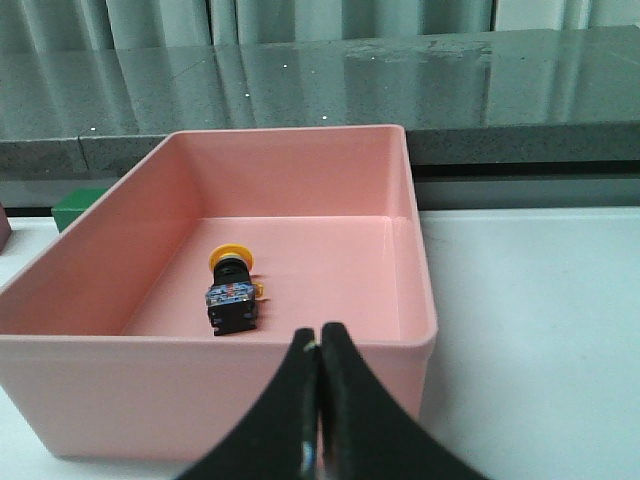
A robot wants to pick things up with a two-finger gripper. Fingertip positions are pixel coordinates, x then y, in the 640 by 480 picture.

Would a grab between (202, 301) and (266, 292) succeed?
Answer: Yes

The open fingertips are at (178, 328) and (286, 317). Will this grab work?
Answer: Yes

